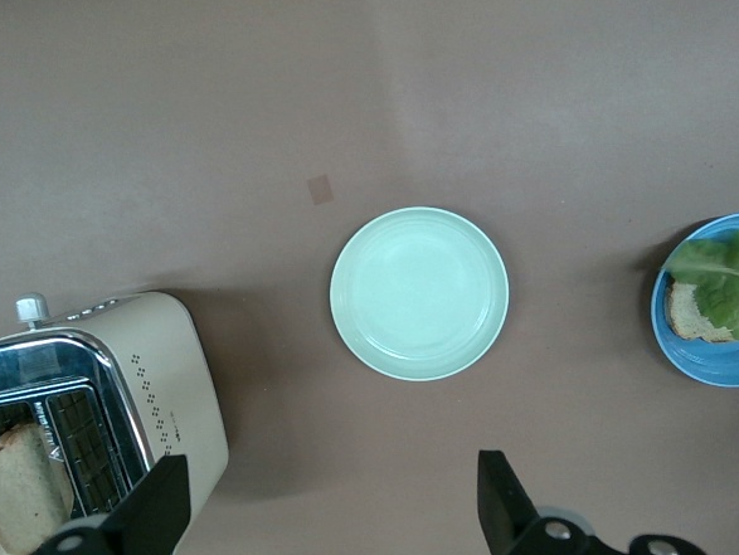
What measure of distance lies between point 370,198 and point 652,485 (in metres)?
0.497

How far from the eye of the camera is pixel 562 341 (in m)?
0.576

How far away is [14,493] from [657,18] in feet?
2.509

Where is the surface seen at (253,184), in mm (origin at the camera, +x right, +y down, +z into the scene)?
(-132, -106, 556)

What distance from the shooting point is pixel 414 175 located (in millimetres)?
548

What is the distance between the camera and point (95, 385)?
409 mm

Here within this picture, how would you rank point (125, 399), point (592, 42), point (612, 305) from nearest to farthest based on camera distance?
point (125, 399), point (592, 42), point (612, 305)

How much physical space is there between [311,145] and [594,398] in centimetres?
44.9

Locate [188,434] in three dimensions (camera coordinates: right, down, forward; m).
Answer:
(-0.186, 0.162, 0.497)

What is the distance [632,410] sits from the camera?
587mm

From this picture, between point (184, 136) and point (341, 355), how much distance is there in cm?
31.1

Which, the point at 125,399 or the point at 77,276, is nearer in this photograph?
the point at 125,399

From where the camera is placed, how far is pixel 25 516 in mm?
413

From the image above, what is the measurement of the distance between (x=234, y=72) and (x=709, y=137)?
0.526m

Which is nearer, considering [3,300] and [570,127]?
[570,127]

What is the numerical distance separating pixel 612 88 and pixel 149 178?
526mm

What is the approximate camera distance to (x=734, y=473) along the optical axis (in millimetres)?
596

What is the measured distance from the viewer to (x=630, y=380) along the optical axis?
0.581 meters

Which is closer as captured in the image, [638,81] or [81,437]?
[81,437]

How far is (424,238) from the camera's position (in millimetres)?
551

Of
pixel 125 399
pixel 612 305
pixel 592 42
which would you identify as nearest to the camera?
pixel 125 399

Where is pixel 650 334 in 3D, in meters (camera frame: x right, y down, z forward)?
(0.330, 0.067, 0.570)

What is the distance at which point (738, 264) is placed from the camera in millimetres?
515
